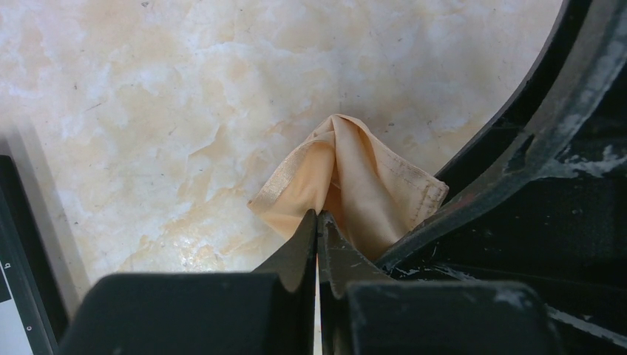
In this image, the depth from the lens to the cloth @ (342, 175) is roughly 14.6 cm.
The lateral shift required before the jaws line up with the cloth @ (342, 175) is 1.1 cm right.
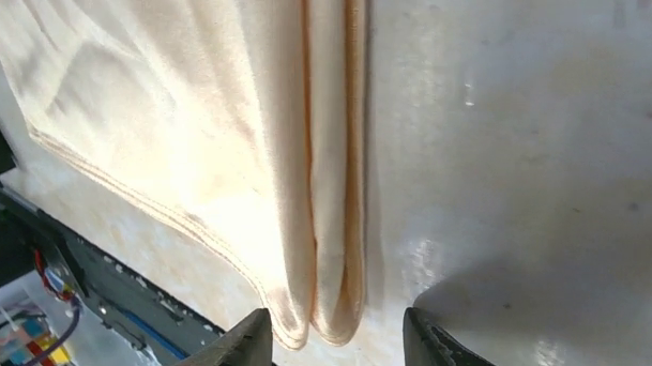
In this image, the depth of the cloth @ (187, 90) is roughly 14.6 cm.
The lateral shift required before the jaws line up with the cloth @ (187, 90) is 4.7 cm left.
